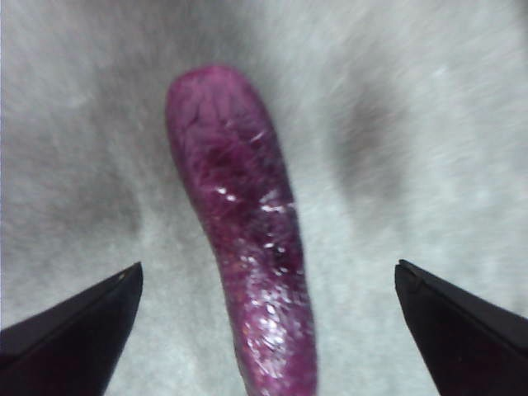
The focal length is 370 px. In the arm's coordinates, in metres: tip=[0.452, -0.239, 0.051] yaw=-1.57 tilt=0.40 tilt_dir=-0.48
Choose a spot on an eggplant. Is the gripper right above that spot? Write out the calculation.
Eggplant: at (248, 238)
Where the gripper would land: (270, 274)
Gap right in the image ~ -0.008 m
Gap up in the image ~ 0.013 m
Image right, in the arm's axes = (cos(yaw), sin(yaw)) = (cos(-1.57), sin(-1.57)) = (0.001, -1.000)
Image up, in the arm's axes = (-sin(yaw), cos(yaw)) = (1.000, 0.001)
Move = gap right * image right + gap up * image up = -0.008 * (0.001, -1.000) + 0.013 * (1.000, 0.001) = (0.013, 0.008) m
Goal = tip + move = (0.452, -0.239) + (0.013, 0.008) = (0.465, -0.231) m
Length of the move = sqrt(0.013**2 + 0.008**2) = 0.015 m
Lined up (within 0.02 m)? 0.015 < 0.02, so yes
